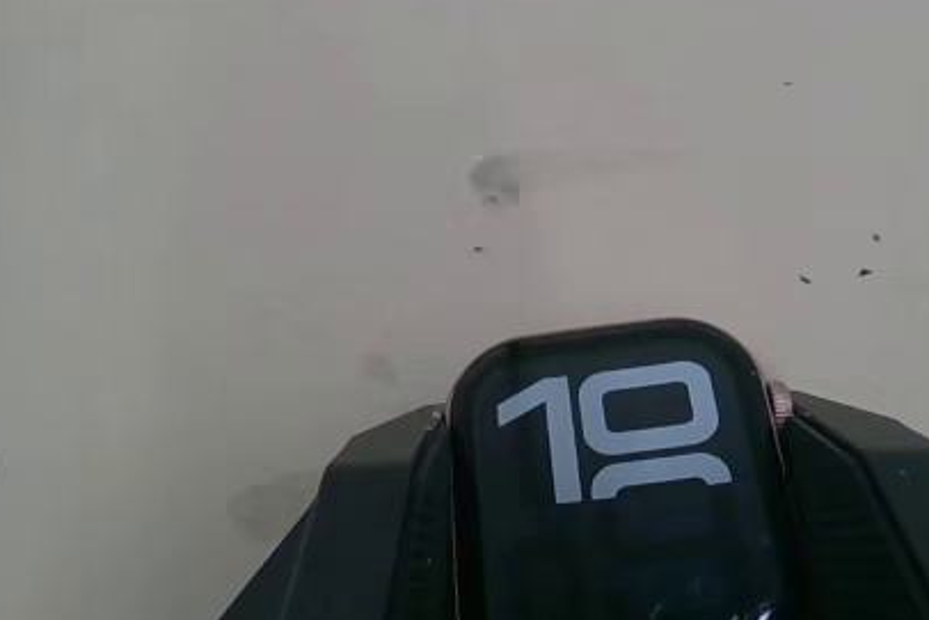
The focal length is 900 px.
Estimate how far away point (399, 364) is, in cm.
11.4
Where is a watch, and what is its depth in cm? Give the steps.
Position in the image: (623, 509)
Edges: (455, 529), (792, 503)
Apparent span = sqrt((792 - 455)**2 + (529 - 503)**2) = 338 px
Physical span ~ 3.3 cm
Distance = focal length * physical span / apparent span = 900 * 3.3 / 338 = 8.8 cm
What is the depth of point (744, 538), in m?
0.085
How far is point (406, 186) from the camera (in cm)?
12.9
